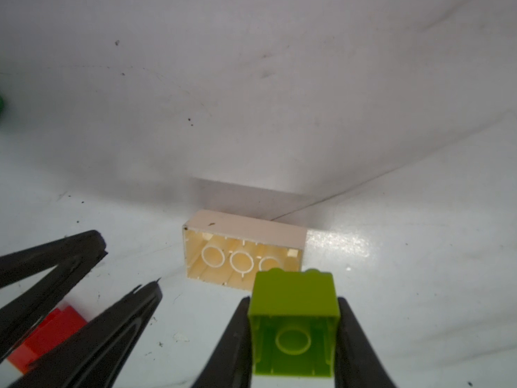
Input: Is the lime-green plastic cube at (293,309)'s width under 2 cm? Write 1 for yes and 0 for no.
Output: 0
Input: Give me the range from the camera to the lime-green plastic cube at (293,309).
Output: The distance from the camera to the lime-green plastic cube at (293,309) is 3.2 in.
